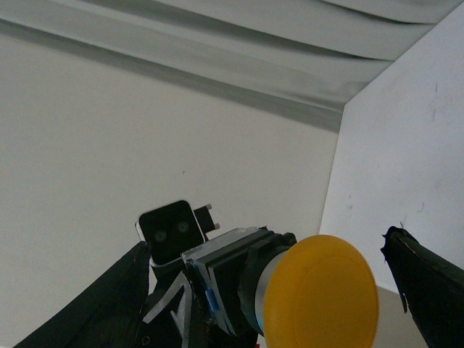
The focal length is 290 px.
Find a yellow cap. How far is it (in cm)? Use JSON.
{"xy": [323, 297], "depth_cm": 7.3}
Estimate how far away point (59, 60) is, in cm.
78.0
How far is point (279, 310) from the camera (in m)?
0.071
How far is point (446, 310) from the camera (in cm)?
7.4
